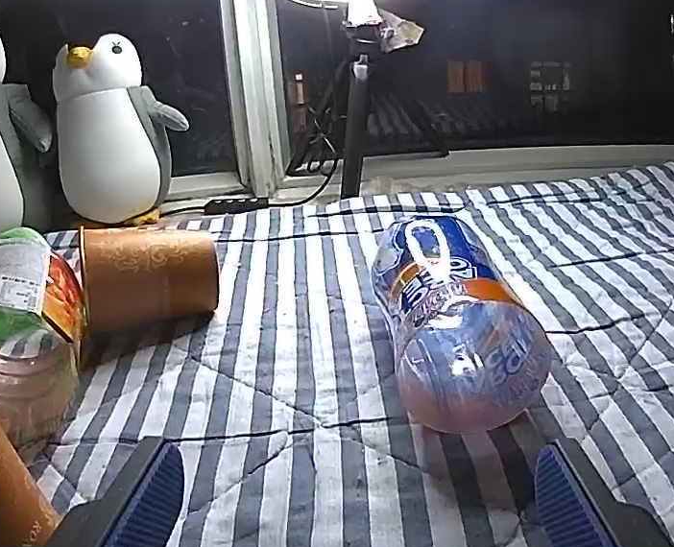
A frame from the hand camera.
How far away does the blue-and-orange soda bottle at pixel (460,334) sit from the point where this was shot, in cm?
23.4 centimetres
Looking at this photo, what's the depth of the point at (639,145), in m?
0.695 metres
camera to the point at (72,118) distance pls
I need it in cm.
56.7 centimetres
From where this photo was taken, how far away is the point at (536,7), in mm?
628 millimetres
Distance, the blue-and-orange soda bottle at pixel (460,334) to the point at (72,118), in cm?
50.5 centimetres
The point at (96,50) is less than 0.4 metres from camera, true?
nope
